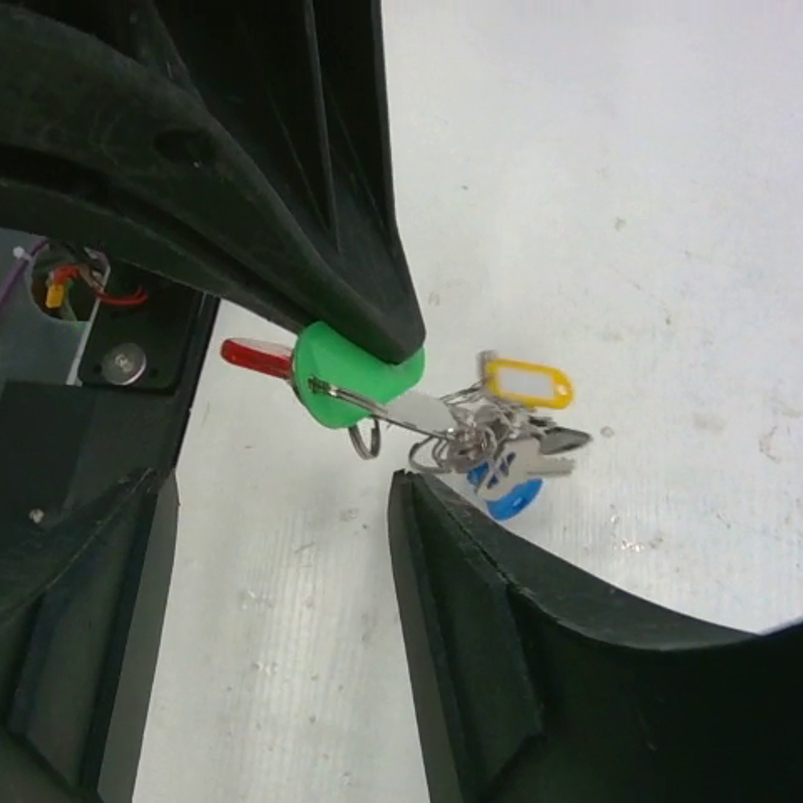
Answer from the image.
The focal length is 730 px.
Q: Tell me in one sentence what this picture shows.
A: Black gripper fingers are around a bunch of keys with colourful plastic tags, above a pale, scuffed surface.
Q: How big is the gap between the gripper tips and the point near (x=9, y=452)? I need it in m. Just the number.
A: 0.362
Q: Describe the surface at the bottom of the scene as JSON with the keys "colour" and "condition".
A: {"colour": "white", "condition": "scuffed and marked"}
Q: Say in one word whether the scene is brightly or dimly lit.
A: Brightly
